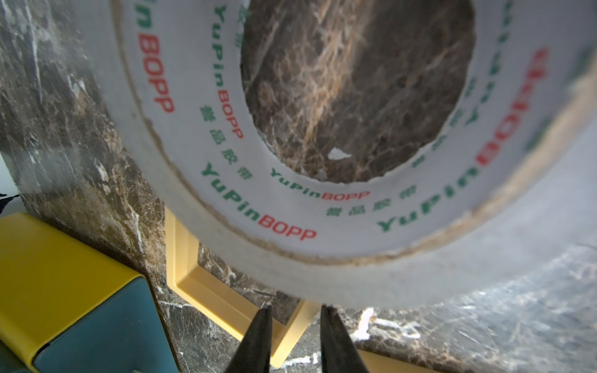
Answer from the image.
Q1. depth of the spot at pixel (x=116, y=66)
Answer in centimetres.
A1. Roughly 4.9 centimeters from the viewpoint.

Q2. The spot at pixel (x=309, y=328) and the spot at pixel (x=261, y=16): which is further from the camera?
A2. The more distant is the spot at pixel (x=309, y=328).

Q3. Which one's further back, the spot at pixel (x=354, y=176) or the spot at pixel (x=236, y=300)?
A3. The spot at pixel (x=236, y=300) lies farther out.

